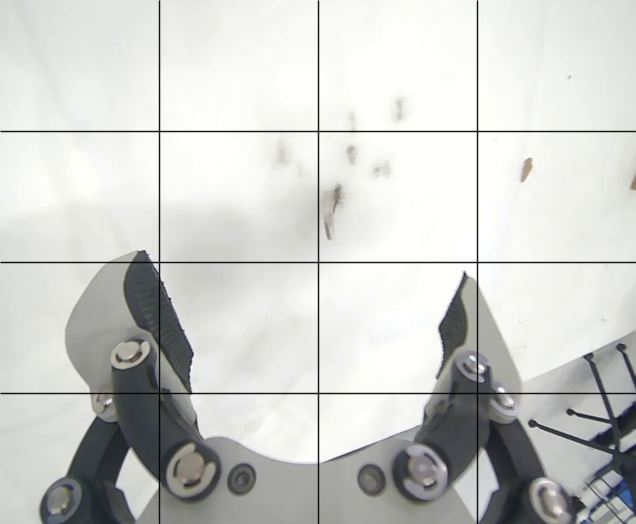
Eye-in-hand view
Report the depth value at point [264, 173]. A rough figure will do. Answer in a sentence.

The depth is 0.13 metres.

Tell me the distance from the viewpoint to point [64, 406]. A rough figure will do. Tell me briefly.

Looks like 0.15 metres.

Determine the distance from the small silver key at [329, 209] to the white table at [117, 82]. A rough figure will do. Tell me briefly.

Approximately 0.09 metres.

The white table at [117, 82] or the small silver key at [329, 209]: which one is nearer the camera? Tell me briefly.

the white table

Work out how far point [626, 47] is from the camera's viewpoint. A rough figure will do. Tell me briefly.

Maybe 0.17 metres.

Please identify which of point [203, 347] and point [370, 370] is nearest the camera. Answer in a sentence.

That's point [203, 347].

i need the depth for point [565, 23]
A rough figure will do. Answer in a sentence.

The depth is 0.15 metres.

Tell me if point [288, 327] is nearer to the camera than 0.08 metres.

no

